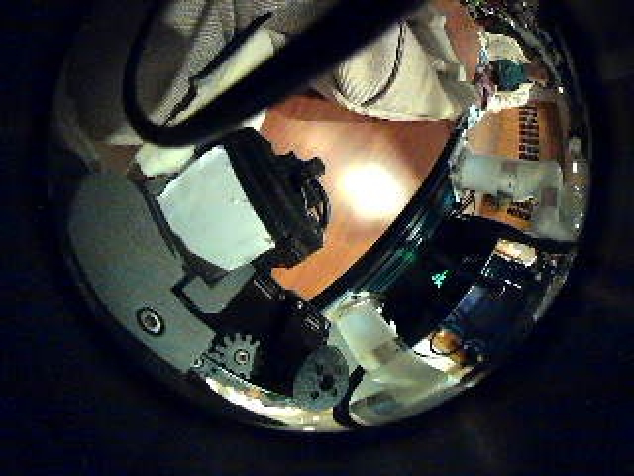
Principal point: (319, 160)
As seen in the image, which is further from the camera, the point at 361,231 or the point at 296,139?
the point at 361,231

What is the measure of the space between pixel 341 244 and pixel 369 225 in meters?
0.036

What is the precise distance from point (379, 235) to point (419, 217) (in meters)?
0.179

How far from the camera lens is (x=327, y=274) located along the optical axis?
5.55 inches

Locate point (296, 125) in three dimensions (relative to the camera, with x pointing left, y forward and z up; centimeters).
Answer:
(1.7, 10.9, 2.6)

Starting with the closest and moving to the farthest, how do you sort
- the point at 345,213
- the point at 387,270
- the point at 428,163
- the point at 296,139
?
the point at 296,139
the point at 345,213
the point at 428,163
the point at 387,270

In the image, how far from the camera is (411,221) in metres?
0.258

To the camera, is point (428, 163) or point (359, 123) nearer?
point (359, 123)

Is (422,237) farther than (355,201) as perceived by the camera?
Yes

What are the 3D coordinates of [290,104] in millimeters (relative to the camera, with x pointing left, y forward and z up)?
(21, 105, 41)

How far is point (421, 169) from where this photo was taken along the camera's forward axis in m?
0.164

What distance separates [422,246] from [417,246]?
0.033 meters

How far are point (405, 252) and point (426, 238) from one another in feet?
0.274

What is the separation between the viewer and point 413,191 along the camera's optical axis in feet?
0.540

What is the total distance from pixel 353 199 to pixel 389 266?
25.6 cm

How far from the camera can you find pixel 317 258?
0.133 metres

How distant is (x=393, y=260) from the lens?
260 millimetres

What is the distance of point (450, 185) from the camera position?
296 millimetres

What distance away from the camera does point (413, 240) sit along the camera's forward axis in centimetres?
27.3

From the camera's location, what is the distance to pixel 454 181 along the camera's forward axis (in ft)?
0.949

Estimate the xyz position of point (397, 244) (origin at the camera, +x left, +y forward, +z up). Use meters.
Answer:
(-0.156, 0.254, -0.169)

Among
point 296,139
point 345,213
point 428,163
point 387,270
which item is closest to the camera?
point 296,139

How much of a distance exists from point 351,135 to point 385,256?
26.3cm
